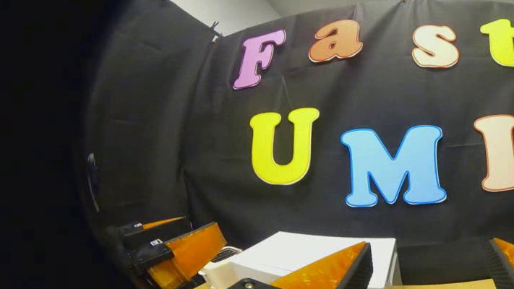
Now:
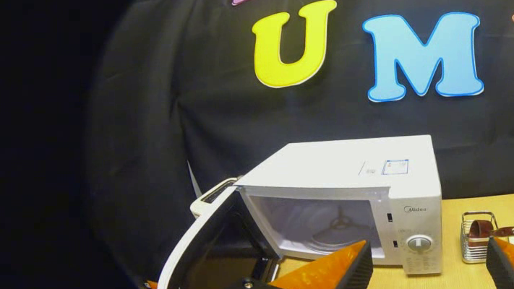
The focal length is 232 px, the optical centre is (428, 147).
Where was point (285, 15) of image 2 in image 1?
[277, 116]
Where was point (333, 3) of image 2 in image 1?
[316, 112]
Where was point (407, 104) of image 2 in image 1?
[379, 209]
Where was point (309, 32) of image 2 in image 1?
[296, 138]
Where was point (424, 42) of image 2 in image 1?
[393, 156]
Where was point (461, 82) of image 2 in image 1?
[426, 192]
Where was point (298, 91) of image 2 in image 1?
[289, 188]
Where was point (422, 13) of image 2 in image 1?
[391, 127]
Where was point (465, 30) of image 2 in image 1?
[429, 144]
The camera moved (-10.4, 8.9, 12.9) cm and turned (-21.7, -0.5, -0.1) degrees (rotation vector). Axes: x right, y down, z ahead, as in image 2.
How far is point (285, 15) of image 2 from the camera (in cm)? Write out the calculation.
Same point in image 1: (277, 116)
Lens distortion: too large to triangulate
Estimated depth ≈ 53.5 cm
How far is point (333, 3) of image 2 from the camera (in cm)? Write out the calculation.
Same point in image 1: (316, 112)
Lens distortion: too large to triangulate
Estimated depth ≈ 55.1 cm
